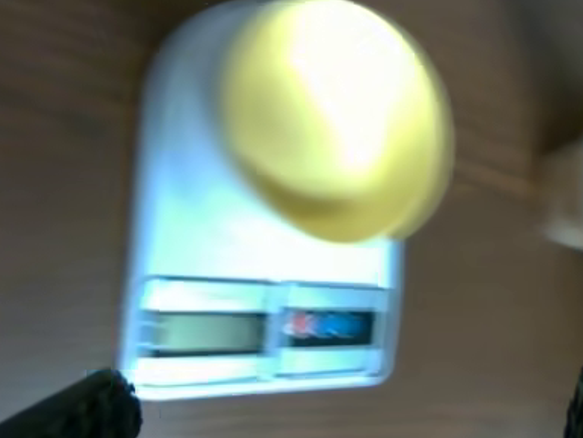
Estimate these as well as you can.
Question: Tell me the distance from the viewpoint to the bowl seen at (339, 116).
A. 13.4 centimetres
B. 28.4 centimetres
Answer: B

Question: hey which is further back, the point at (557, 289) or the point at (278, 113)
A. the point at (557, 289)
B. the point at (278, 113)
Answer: A

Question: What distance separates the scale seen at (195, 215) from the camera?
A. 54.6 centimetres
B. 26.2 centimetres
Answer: B

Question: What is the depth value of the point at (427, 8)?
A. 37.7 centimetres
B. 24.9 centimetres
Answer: A

